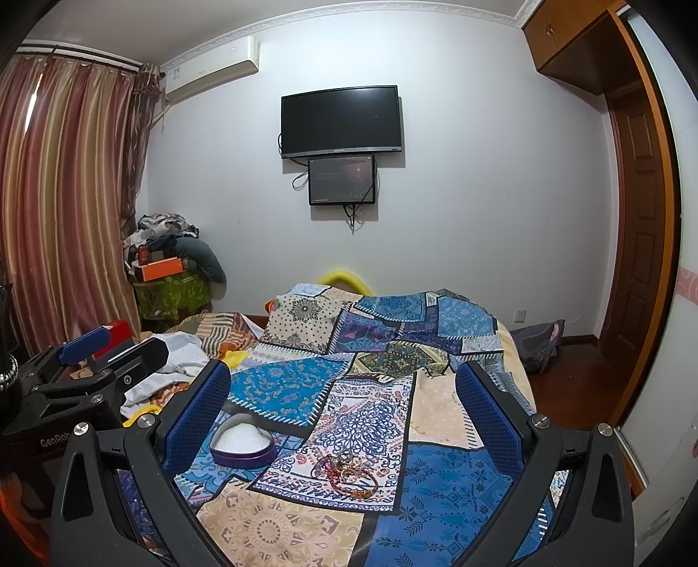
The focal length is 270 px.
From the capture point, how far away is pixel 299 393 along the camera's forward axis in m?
0.491

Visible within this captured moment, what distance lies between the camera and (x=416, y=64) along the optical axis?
123.0cm

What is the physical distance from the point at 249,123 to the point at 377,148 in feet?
2.995

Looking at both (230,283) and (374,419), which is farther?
(230,283)

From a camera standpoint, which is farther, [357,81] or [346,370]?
[357,81]

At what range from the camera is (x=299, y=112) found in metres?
1.399

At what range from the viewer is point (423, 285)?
1652mm

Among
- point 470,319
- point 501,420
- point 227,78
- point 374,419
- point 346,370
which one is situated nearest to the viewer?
point 501,420

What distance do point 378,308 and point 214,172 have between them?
1565 mm

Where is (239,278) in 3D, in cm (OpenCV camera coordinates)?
(-72.8, -7.4, 186.8)

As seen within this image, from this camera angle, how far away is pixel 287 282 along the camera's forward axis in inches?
71.35

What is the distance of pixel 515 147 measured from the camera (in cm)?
126.9

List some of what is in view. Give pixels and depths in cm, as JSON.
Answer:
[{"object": "patchwork bedspread", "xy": [436, 489], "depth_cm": 23.1}, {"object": "heart-shaped tin", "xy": [242, 445], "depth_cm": 33.7}]

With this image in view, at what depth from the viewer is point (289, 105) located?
4.567 feet

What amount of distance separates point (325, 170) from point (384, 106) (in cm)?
54.2

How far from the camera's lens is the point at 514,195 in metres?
1.364

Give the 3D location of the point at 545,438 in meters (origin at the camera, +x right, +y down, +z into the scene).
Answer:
(0.061, 0.044, 0.053)

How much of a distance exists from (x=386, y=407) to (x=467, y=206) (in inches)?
56.73
